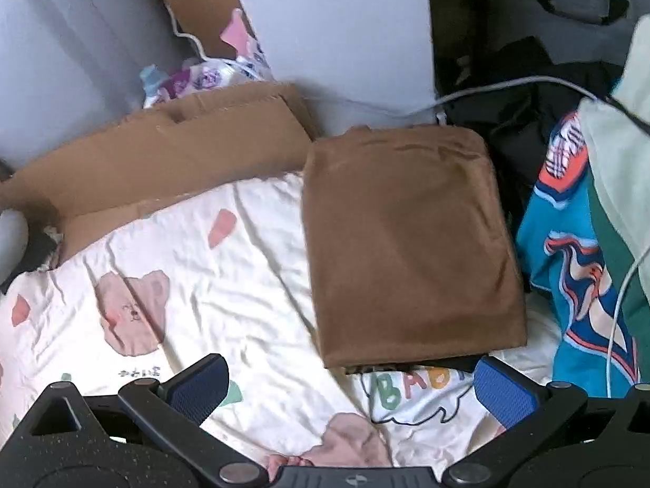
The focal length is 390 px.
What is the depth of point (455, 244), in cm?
49.2
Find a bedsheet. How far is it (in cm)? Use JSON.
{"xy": [203, 276], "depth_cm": 64.2}
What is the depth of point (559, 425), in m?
0.068
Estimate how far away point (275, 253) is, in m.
0.630
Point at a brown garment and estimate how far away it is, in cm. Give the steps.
Position in the image: (416, 276)
Endpoints: (308, 255), (506, 231)
Span in pixels = sqrt((506 - 308)^2 + (255 - 231)^2) = 199 px
Real span ≈ 26.1 cm
Distance = focal length * real span / span in pixels = 390 * 26.1 / 199 = 51.2 cm
